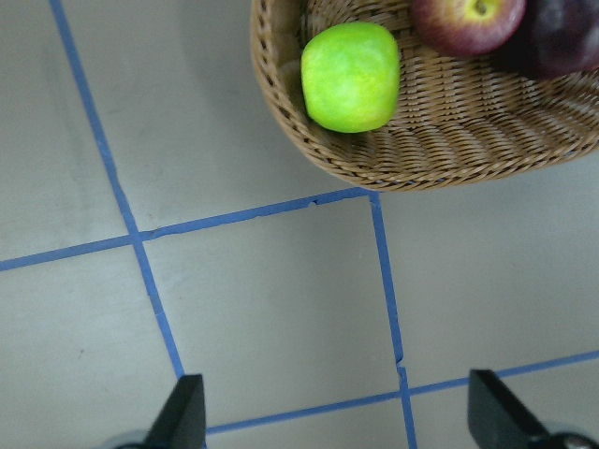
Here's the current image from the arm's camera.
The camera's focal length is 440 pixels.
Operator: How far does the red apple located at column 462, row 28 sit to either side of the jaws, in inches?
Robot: Right 4.0 inches
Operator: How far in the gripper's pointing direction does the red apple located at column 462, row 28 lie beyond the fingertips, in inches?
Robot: 6.7 inches
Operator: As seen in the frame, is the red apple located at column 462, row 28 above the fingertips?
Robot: Yes
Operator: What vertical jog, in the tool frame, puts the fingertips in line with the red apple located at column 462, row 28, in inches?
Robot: Up 7.1 inches
